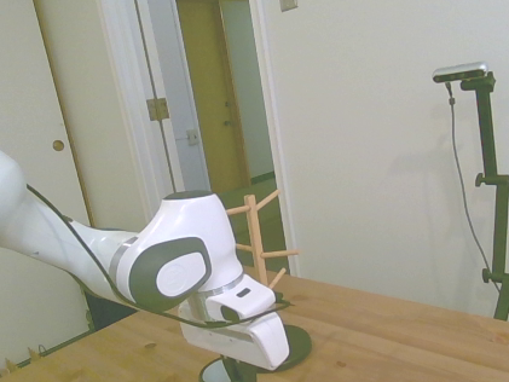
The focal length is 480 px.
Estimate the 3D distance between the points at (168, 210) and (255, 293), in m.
0.162
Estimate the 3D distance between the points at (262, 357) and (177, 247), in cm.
19.7
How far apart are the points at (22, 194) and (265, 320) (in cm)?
32.7
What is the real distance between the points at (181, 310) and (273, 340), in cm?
18.0
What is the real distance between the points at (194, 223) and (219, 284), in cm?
9.4
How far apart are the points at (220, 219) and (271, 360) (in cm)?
20.2
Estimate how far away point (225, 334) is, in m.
0.692
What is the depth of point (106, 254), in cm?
60.2
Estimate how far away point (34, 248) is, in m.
0.567
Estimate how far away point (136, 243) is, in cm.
58.3
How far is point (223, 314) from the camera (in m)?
0.644
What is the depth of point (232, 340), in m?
0.684
